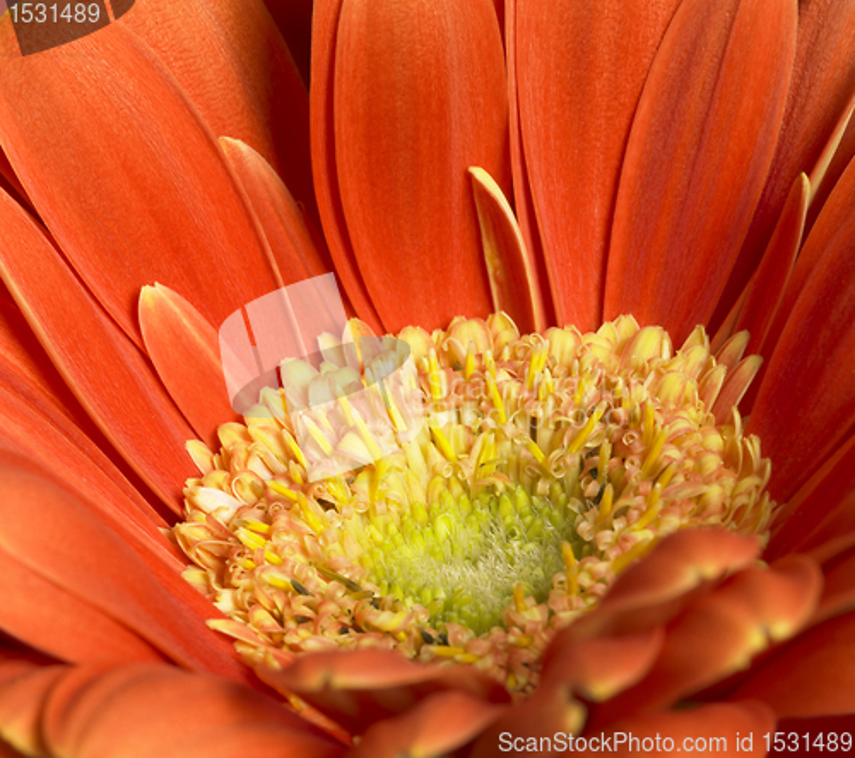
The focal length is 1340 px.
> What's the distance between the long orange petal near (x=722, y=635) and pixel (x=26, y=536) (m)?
Roughly 0.037 meters.
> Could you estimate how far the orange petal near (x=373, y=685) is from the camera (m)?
That's 0.067 meters.
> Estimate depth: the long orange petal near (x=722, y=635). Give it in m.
That's 0.068 meters.
